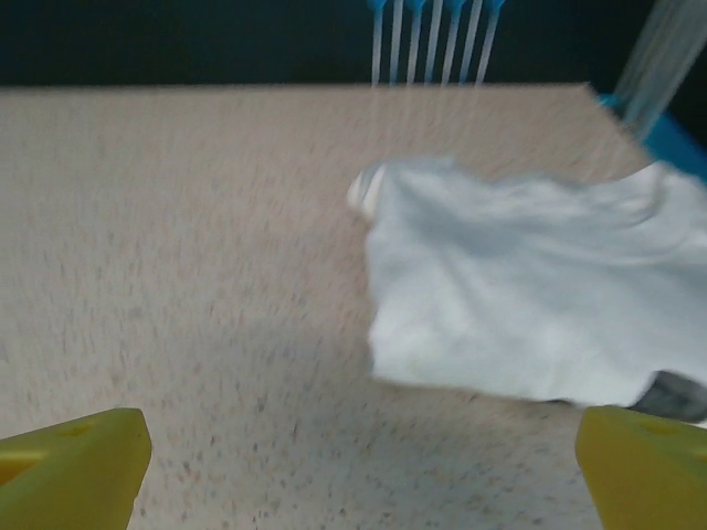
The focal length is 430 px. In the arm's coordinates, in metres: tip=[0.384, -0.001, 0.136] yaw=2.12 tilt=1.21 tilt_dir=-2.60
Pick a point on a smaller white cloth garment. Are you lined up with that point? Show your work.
Smaller white cloth garment: at (538, 287)
Spot straight below the gripper: below the picture
Error right in the picture ≈ 0.090 m
Error up in the picture ≈ 0.102 m
Picture right, in the arm's axes = (cos(yaw), sin(yaw)) = (cos(2.12), sin(2.12)) = (-0.522, 0.853)
Picture up, in the arm's axes = (-sin(yaw), cos(yaw)) = (-0.853, -0.522)
Move = error right × picture right + error up × picture up = 0.090 × (-0.522, 0.853) + 0.102 × (-0.853, -0.522) = (-0.134, 0.024) m
Target = tip + move = (0.384, -0.001) + (-0.134, 0.024) = (0.250, 0.023) m
Distance to move = √((-0.134)² + 0.024²) = 0.136 m
Lined up (within 0.02 m)? 0.136 ≥ 0.02, so no
